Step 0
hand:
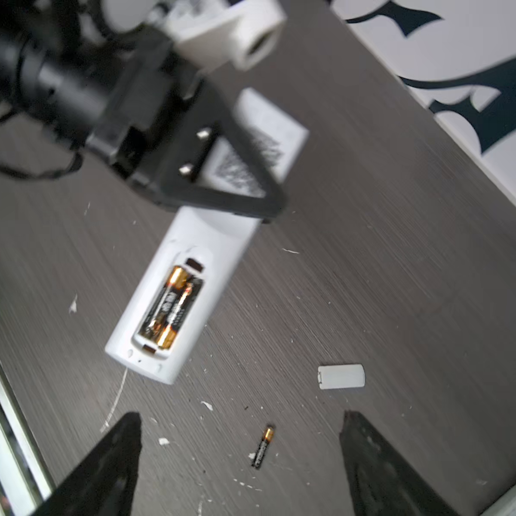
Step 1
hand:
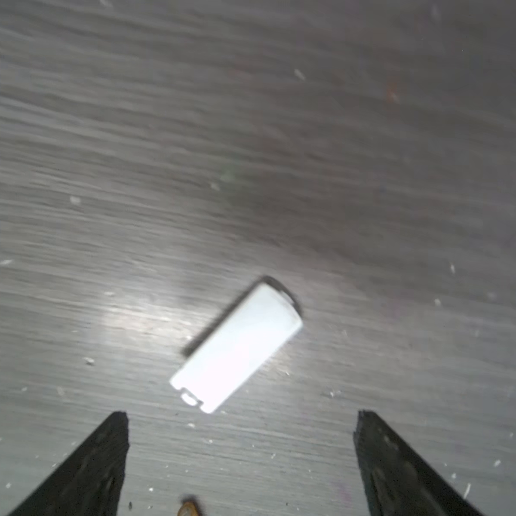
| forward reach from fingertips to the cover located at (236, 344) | 1.4 inches |
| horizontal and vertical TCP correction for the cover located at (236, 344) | Left: 0.1 inches and up: 0.0 inches |
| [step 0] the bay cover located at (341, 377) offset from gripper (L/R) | Right: 4.9 inches |
